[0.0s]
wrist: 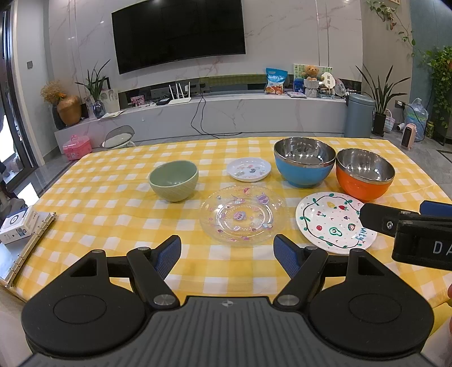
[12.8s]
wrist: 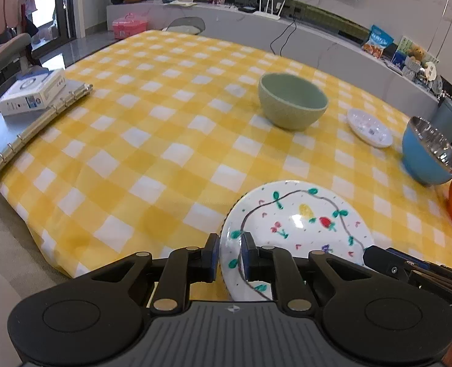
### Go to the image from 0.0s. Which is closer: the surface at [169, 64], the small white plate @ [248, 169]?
small white plate @ [248, 169]

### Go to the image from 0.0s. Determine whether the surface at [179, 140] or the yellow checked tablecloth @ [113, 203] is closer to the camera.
yellow checked tablecloth @ [113, 203]

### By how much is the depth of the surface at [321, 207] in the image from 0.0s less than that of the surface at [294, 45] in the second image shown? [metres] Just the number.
0.99

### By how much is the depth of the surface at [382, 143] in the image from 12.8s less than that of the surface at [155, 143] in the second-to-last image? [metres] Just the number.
1.44

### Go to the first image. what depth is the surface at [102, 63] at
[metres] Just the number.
1.57

